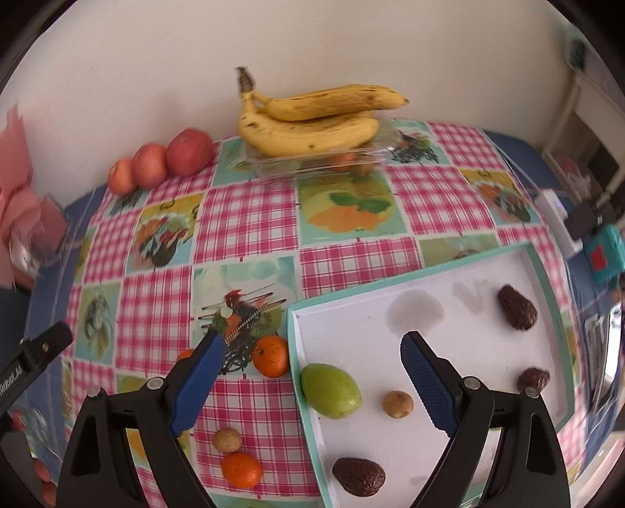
1. Work out how far the point at (508,292) is from the camera's viewpoint.
A) 186 mm B) 347 mm C) 100 mm
A)
2. Straight-line distance, the smooth green fruit near (331,390) to the white tray near (487,269)?
A) 316 mm B) 209 mm C) 478 mm
B)
3. Tell me which of the point at (490,176) and the smooth green fruit near (331,390) is more distant from the lens.
A) the smooth green fruit near (331,390) B) the point at (490,176)
B)
